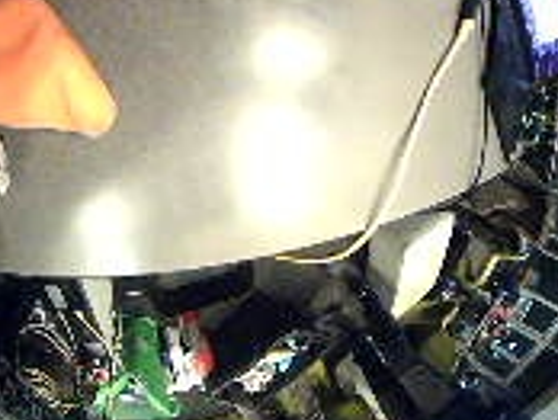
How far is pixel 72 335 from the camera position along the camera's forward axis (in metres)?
0.441

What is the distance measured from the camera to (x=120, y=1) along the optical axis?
68 mm

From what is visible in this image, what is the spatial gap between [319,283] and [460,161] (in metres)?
1.190

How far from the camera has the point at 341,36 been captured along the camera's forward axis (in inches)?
5.10

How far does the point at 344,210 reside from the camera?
0.196m

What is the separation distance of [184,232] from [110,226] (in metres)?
0.042

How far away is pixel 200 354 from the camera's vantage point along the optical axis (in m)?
0.992

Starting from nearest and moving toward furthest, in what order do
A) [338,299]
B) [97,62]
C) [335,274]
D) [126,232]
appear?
1. [97,62]
2. [126,232]
3. [335,274]
4. [338,299]

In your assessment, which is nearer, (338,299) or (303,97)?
(303,97)

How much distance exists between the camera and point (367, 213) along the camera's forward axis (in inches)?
8.38

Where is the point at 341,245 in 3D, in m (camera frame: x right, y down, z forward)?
(0.330, 0.194, 1.294)

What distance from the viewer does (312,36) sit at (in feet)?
0.396

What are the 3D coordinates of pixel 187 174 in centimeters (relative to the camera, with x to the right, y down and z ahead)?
(-4.9, -1.8, 12.4)

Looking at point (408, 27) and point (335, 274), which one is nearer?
point (408, 27)

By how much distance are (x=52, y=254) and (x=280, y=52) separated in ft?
0.584

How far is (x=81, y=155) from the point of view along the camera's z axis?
0.093 m

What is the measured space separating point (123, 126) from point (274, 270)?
1.115m

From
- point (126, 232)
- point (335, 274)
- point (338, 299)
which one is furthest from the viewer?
point (338, 299)

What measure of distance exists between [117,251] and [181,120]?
8.5 cm

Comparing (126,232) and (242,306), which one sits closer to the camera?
(126,232)

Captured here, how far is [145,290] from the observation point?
855 mm

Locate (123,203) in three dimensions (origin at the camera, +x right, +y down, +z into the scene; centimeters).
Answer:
(-8.2, 0.0, 11.4)

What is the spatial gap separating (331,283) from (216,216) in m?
1.407
